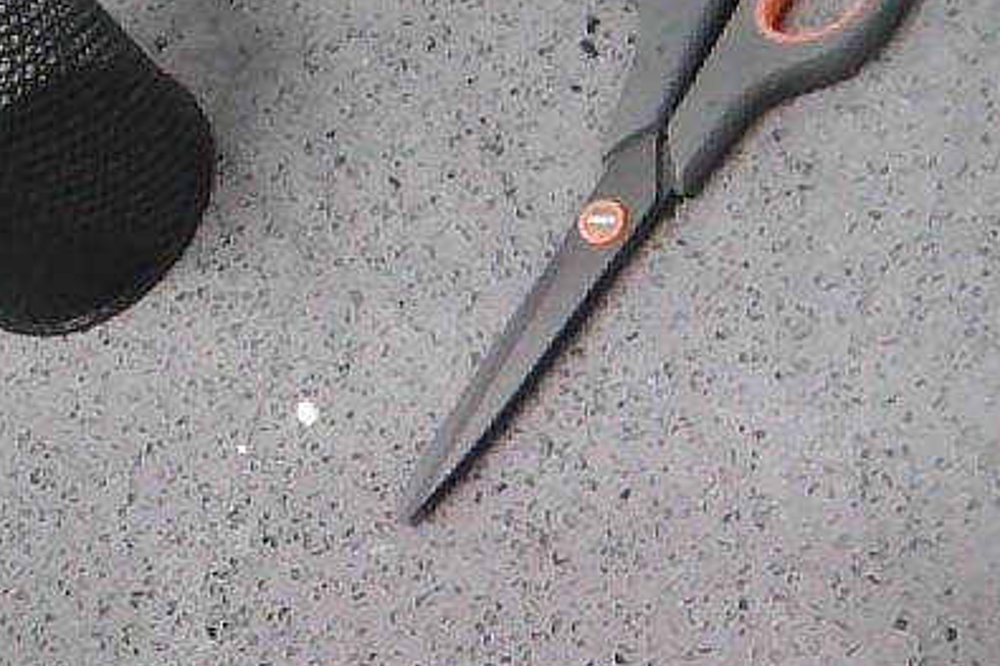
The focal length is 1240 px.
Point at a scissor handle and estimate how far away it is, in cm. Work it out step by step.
Location: (760, 67)
Endpoints: (735, 18), (840, 79)
Span in the image = sqrt((840 - 735)**2 + (79 - 18)**2) = 121 px
Real span ~ 2.7 cm
Distance = focal length * real span / span in the image = 1240 * 2.7 / 121 = 27.7 cm
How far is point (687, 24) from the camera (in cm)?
28.2
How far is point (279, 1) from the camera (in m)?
0.34
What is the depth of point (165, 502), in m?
0.30
